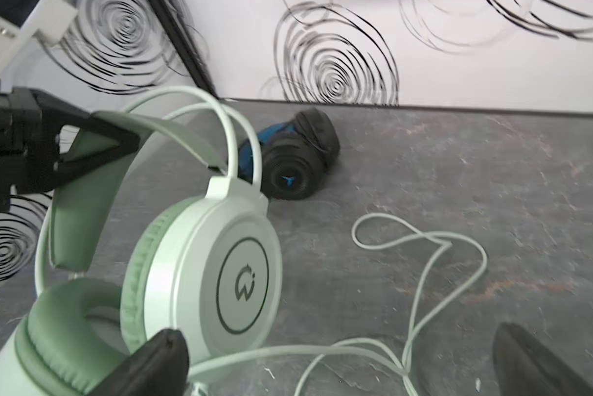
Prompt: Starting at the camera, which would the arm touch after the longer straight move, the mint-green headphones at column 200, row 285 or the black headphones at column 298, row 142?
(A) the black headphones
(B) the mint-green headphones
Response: A

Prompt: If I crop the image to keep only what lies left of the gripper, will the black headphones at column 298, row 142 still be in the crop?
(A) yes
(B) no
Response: A

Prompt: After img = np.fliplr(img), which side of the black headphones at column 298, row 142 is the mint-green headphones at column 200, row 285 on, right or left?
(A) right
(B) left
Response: A

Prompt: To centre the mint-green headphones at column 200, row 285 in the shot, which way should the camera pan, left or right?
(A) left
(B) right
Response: A

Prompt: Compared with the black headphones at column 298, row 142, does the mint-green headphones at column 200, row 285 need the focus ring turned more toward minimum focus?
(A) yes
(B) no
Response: A

